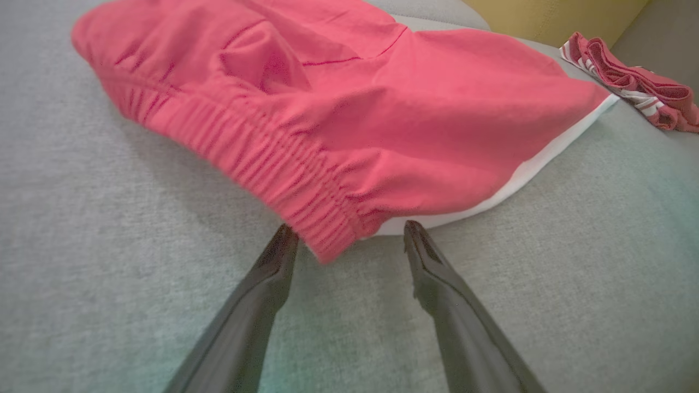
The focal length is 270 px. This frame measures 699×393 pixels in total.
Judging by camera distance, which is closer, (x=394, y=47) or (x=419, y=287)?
(x=419, y=287)

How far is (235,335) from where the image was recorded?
60 millimetres

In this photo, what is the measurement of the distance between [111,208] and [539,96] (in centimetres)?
24.5

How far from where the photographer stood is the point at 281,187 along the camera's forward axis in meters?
0.080

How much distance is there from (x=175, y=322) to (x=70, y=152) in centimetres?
9.3

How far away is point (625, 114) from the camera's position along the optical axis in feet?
0.902

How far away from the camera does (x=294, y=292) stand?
0.100m

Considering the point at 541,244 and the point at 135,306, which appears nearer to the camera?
the point at 135,306

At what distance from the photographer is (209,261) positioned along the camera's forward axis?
3.89 inches

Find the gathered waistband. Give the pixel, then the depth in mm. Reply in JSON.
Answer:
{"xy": [246, 147], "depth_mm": 80}

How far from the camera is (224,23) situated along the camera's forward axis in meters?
0.096

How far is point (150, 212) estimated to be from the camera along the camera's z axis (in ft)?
0.340

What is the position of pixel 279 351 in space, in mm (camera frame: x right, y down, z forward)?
(-24, 49, 90)

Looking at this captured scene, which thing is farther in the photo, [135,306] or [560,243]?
[560,243]

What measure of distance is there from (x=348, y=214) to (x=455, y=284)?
0.127 ft

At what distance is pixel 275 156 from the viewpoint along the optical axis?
0.080 meters

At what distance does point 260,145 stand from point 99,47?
8.6 cm

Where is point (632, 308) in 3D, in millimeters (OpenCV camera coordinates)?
(151, 54, 133)
